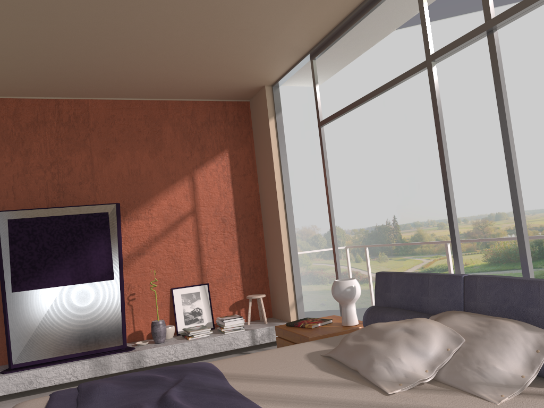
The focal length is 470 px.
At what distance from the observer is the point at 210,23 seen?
13.2 ft

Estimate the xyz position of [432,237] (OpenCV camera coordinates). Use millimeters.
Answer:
(7191, 1514, 21151)

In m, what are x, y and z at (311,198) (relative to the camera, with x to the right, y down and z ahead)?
(1.92, -0.27, 22.87)

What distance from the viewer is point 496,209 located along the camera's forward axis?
20.4m

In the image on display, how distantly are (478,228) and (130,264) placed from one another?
1849 centimetres

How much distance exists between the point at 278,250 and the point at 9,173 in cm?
314

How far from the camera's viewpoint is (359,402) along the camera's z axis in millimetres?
1917

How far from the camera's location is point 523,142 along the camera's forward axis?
2022cm

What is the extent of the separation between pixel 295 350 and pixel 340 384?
2.52ft

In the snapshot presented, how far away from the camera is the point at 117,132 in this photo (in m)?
5.63

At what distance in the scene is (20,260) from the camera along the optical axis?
472 centimetres

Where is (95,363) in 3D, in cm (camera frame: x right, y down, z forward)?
(-177, 160, 473)

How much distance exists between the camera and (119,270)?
16.6 feet

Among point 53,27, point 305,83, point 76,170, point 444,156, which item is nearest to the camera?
point 444,156

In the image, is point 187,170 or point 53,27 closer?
point 53,27

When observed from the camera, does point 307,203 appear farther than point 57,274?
Yes

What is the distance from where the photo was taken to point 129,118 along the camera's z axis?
5.70 meters

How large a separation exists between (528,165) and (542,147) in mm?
923

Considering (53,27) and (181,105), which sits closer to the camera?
(53,27)

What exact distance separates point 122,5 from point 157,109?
2307 millimetres

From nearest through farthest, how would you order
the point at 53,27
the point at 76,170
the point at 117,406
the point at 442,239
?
1. the point at 117,406
2. the point at 53,27
3. the point at 76,170
4. the point at 442,239

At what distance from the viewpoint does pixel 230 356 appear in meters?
5.39

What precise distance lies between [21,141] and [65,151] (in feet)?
1.50
